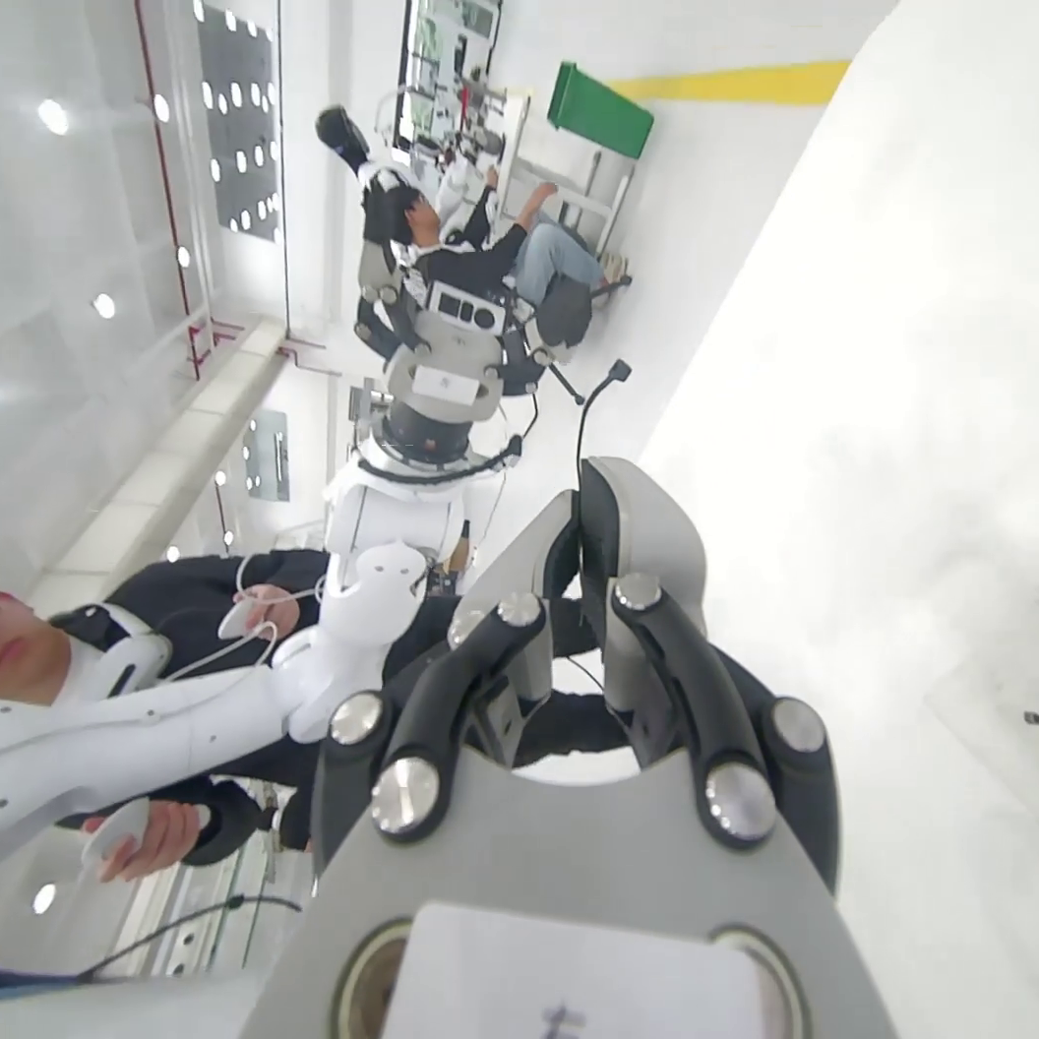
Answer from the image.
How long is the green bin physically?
Around 0.50 m long.
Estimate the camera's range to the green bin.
It's 2.12 m away.
